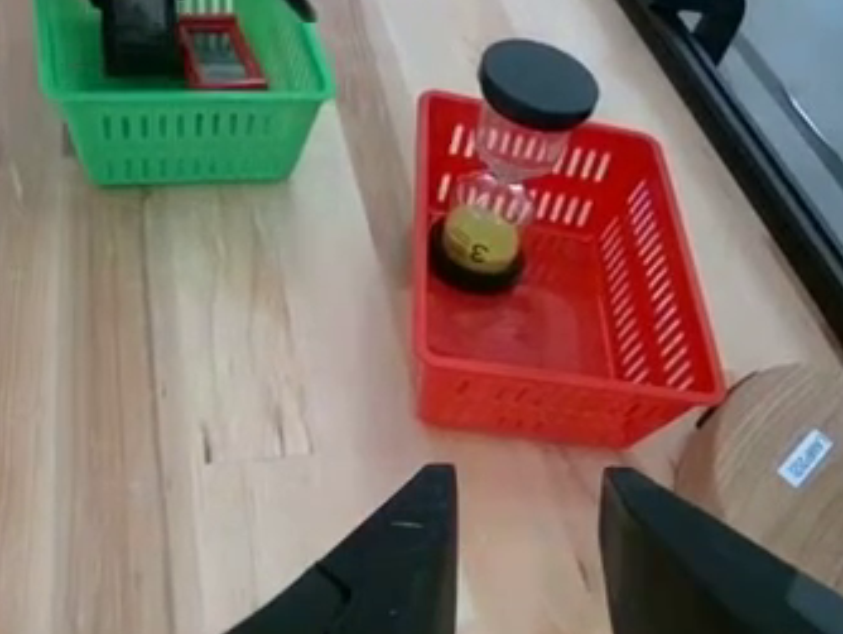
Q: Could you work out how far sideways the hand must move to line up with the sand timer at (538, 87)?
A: Right: 2.1 cm.
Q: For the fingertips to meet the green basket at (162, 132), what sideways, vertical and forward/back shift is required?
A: Left: 13.0 cm, up: 2.5 cm, forward: 25.1 cm.
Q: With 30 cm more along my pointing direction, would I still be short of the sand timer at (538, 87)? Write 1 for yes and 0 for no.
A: 0
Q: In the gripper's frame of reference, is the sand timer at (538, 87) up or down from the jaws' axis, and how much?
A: Up: 4.4 cm.
